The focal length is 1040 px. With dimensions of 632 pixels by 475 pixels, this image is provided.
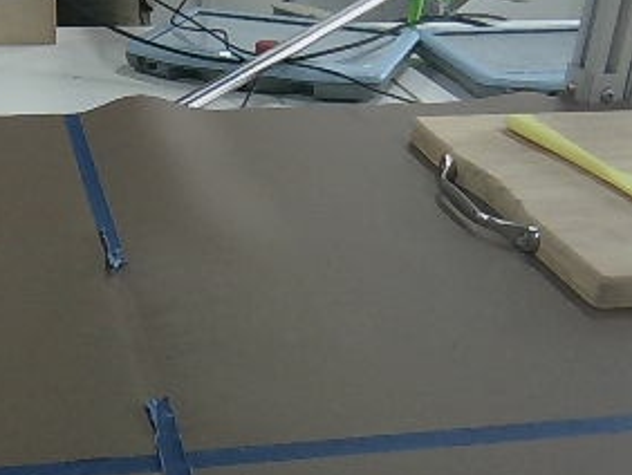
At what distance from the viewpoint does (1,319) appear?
0.443 m

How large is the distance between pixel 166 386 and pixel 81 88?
777 mm

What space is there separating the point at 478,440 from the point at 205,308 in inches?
5.49

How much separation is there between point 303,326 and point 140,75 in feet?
2.566

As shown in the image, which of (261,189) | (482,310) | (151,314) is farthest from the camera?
(261,189)

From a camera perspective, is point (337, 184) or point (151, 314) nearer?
point (151, 314)

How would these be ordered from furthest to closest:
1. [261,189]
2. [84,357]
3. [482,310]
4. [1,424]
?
1. [261,189]
2. [482,310]
3. [84,357]
4. [1,424]

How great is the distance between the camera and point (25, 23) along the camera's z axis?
1256 millimetres

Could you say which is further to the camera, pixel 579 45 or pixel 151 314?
pixel 579 45

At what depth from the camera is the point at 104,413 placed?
0.385 metres

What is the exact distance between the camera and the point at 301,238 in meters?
0.548

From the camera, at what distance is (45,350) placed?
424 millimetres

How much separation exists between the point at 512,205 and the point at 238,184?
152 mm

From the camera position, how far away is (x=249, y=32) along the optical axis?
50.00 inches

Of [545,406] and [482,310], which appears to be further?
[482,310]

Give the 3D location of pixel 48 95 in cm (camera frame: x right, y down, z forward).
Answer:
(-28.3, -15.2, 109.4)

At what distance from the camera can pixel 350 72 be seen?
1131 mm

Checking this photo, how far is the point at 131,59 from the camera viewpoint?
1.199 m

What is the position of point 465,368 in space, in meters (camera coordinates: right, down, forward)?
(0.061, 0.055, 0.443)

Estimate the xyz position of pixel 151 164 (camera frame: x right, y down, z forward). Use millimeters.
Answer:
(-100, -44, 630)

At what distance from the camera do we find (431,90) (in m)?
1.177

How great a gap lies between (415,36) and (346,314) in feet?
2.819

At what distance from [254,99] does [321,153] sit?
1.512 feet
